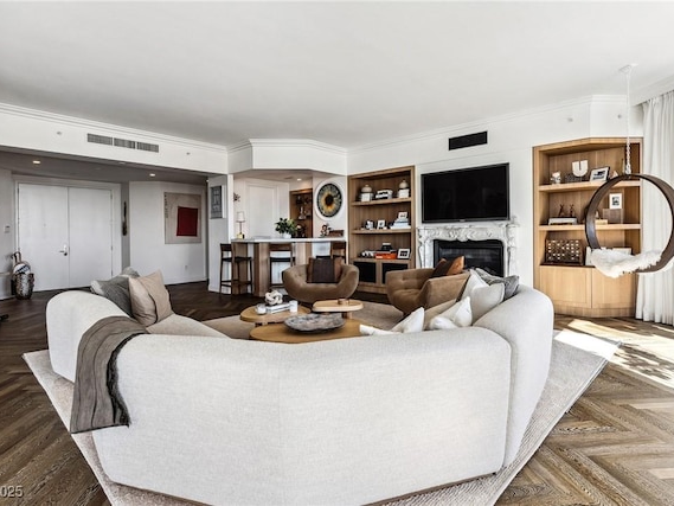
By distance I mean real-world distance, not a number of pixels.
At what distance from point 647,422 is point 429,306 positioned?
1745mm

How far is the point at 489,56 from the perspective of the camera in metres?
3.71

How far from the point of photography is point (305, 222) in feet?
28.9

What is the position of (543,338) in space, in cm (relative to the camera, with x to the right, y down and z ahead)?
(113, 47, 220)

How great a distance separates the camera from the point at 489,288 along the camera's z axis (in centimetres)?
235

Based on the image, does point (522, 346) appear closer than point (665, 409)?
Yes

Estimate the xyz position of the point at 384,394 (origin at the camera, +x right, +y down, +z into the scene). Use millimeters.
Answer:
(164, 487, 1378)

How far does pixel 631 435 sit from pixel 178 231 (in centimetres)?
899

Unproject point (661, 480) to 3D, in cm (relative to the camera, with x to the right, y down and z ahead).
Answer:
(143, 101, 177)

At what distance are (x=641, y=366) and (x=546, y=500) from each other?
2230 millimetres

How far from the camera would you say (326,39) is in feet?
11.0

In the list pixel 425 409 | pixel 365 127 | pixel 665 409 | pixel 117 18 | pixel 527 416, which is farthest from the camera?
pixel 365 127

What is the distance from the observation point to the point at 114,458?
1.59m

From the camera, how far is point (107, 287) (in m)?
3.00

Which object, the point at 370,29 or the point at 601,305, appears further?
the point at 601,305

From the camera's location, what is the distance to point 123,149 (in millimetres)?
5998

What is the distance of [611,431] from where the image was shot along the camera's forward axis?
7.19 feet

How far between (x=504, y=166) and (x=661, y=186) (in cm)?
250

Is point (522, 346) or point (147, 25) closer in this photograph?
point (522, 346)

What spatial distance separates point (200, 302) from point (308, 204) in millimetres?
3365

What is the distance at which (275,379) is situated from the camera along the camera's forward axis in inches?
50.0

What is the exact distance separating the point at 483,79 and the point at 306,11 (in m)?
2.28

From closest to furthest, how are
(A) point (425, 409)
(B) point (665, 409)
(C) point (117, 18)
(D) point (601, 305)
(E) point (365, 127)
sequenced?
1. (A) point (425, 409)
2. (B) point (665, 409)
3. (C) point (117, 18)
4. (D) point (601, 305)
5. (E) point (365, 127)
